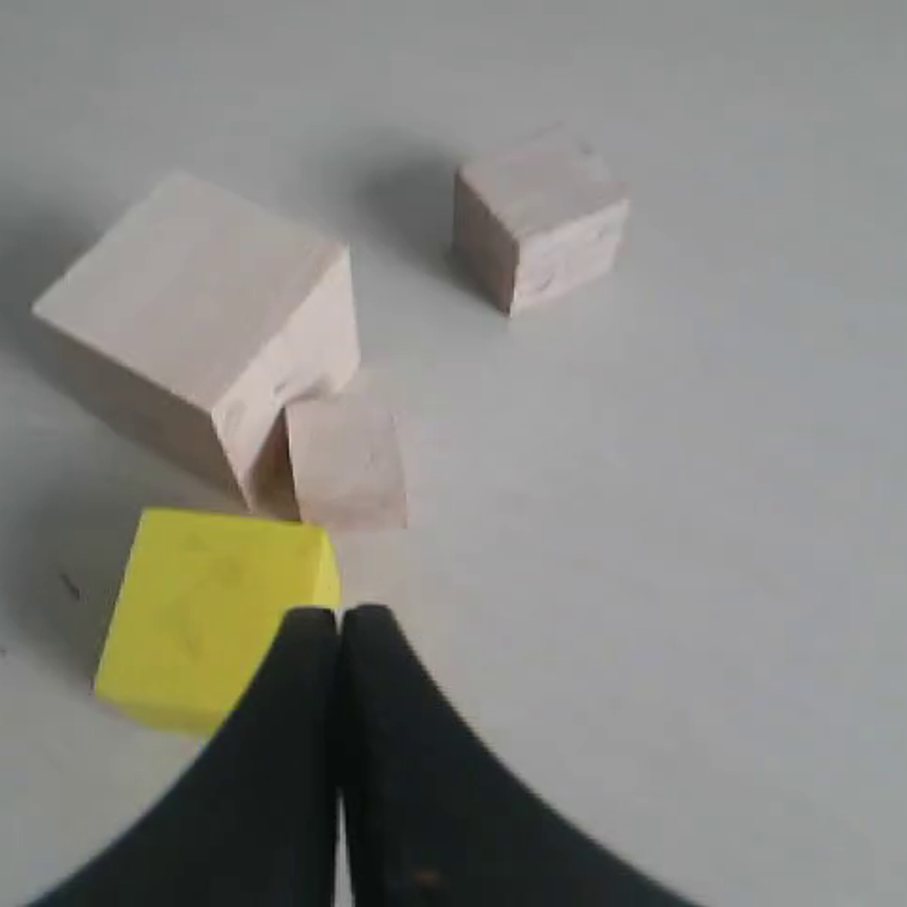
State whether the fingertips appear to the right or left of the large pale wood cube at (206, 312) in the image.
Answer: Right
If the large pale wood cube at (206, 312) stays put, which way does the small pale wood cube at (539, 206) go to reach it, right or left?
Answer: Left
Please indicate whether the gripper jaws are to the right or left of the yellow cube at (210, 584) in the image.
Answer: Right
